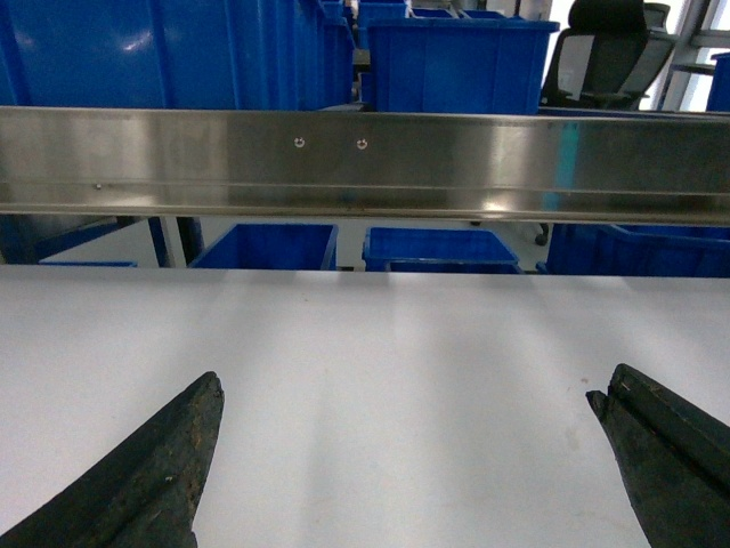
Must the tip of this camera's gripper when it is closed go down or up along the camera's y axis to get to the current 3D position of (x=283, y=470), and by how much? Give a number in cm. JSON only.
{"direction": "down", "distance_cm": 10.2}

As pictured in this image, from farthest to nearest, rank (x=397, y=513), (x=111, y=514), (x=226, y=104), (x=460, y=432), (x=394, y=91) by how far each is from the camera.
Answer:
(x=394, y=91) > (x=226, y=104) > (x=460, y=432) > (x=397, y=513) > (x=111, y=514)

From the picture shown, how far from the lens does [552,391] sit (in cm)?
37.7

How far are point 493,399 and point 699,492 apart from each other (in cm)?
30.0

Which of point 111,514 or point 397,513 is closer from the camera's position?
point 111,514

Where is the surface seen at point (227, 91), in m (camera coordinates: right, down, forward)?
(-0.135, -0.173, 0.414)

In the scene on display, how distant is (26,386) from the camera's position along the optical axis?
0.369 meters

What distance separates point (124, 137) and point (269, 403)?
0.900ft

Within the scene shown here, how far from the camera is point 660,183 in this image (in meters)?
0.447

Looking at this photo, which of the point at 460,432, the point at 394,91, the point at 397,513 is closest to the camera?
the point at 397,513

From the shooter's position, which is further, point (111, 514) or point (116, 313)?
point (116, 313)

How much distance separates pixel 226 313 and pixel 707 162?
48.7cm

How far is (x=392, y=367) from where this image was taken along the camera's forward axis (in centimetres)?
39.7

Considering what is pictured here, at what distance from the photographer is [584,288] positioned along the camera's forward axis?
0.517 m

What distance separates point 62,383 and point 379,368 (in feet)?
0.854

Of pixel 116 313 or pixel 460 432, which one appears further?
pixel 116 313

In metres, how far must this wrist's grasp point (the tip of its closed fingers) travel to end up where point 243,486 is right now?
0.240

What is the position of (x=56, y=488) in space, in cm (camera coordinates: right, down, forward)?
(-20.5, 13.1, 29.2)

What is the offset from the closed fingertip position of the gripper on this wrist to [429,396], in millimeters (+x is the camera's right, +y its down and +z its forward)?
(33, 68, 268)

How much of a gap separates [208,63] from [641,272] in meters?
0.744

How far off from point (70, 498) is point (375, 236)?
1.397 metres

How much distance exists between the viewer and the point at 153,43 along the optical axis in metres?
0.396

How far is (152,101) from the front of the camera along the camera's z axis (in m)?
0.418

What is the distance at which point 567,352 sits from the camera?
16.56 inches

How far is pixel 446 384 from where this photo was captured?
38.1 cm

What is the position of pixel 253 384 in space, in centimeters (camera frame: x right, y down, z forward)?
(-10.0, 8.2, 37.4)

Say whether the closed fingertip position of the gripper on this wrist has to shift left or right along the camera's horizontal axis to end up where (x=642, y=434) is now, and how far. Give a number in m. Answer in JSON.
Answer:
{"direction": "right", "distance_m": 0.043}
